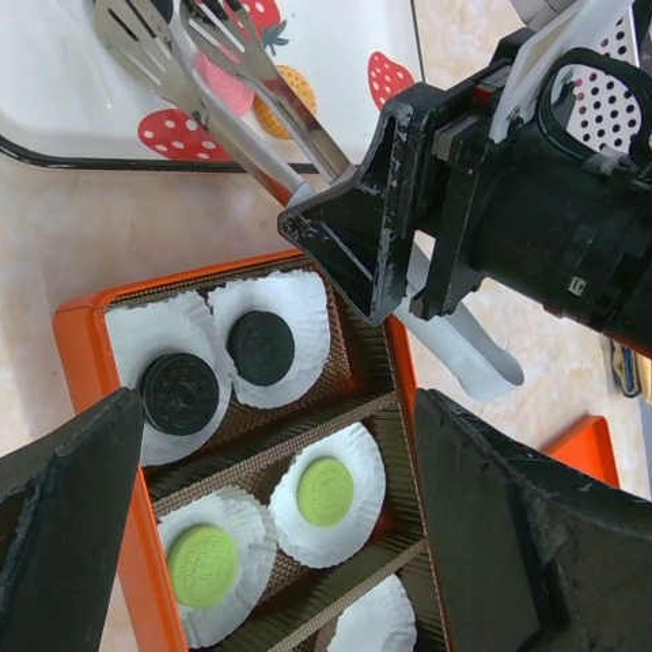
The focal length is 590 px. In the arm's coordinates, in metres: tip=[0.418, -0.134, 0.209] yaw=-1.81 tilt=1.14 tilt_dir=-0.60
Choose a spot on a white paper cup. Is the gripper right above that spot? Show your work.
White paper cup: at (323, 529)
Going straight down, the gripper lands at: (52, 406)
Offset right in the image ≈ 0.177 m
Offset up in the image ≈ -0.078 m
Image right, in the arm's axes = (cos(yaw), sin(yaw)) = (cos(-1.81), sin(-1.81)) = (-0.237, -0.972)
Image up, in the arm's axes = (-sin(yaw), cos(yaw)) = (0.972, -0.237)
Move = offset right * image right + offset up * image up = 0.177 * (-0.237, -0.972) + (-0.078) * (0.972, -0.237) = (-0.118, -0.154) m
New position = tip + move = (0.418, -0.134) + (-0.118, -0.154) = (0.300, -0.288) m
Length of the move = sqrt((-0.118)^2 + (-0.154)^2) = 0.194 m
Lined up (within 0.02 m)? 0.194 >= 0.02, so no
